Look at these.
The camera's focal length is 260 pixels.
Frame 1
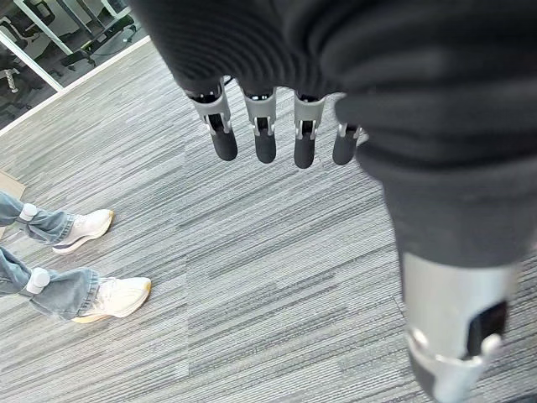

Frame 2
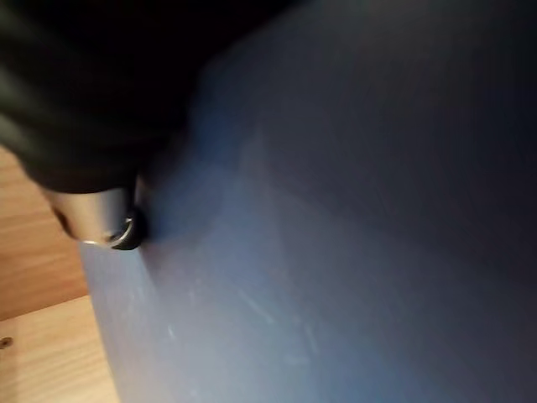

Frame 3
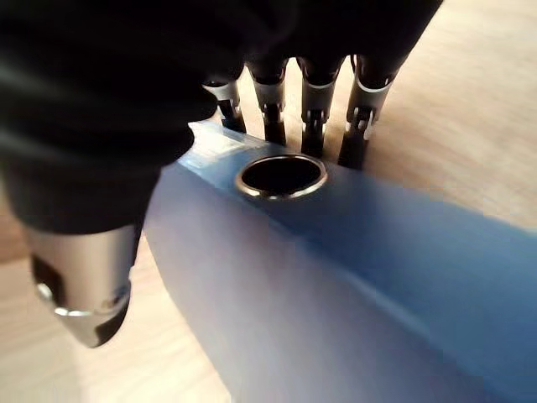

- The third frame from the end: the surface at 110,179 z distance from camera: 97.2 centimetres
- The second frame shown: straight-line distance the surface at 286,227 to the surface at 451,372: 3.1 centimetres
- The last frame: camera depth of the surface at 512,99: 12.4 centimetres
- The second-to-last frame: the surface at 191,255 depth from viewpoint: 7.8 centimetres
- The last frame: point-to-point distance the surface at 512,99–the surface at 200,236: 16.4 centimetres
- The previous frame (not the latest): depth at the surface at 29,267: 27.9 centimetres
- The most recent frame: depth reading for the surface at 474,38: 13.4 centimetres
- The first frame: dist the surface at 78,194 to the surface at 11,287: 52.9 centimetres
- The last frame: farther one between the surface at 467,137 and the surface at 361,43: the surface at 467,137
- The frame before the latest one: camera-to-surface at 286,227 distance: 5.0 centimetres
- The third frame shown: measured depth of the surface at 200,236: 13.4 centimetres
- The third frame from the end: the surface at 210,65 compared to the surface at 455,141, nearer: the surface at 455,141
